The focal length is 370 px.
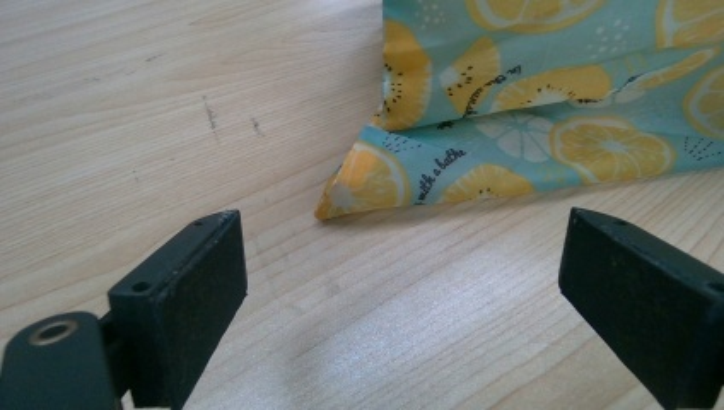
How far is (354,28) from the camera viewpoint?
0.242 metres

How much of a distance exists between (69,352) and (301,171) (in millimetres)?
130

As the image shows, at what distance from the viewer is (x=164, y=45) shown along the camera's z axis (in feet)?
0.797

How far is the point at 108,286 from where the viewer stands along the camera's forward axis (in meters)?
0.150

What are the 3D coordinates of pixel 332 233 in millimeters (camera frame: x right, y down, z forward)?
(-13, 12, 158)

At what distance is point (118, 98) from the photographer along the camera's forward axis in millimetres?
215

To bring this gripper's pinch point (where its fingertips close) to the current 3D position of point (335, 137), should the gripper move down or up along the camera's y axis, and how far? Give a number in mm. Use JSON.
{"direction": "up", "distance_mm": 42}

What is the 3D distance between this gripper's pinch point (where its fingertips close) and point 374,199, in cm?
4.6

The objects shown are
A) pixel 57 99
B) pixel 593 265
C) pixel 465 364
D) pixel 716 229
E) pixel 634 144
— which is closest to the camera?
pixel 593 265

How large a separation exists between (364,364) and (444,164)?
0.090 m

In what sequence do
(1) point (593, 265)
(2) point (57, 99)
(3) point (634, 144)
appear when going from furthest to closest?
(2) point (57, 99), (3) point (634, 144), (1) point (593, 265)

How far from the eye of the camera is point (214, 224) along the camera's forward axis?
0.283ft

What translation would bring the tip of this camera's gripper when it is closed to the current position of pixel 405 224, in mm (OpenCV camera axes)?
(9, 1, 45)

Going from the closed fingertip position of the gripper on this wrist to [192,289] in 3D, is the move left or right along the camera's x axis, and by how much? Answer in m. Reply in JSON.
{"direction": "left", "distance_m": 0.042}

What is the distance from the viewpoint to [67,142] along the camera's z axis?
0.645 feet

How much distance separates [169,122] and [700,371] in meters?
0.226

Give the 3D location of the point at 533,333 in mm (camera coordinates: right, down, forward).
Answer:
(61, 46, 131)

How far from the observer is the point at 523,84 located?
0.582ft

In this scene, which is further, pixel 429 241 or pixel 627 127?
pixel 627 127

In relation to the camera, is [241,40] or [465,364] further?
[241,40]

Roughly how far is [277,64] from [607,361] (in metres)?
0.218

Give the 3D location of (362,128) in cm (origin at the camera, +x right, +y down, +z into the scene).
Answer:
(0.0, -3.6, 17.5)

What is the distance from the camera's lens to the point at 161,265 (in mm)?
69

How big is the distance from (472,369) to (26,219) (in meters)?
0.204

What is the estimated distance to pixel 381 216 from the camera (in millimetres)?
162

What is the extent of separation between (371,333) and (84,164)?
168 millimetres
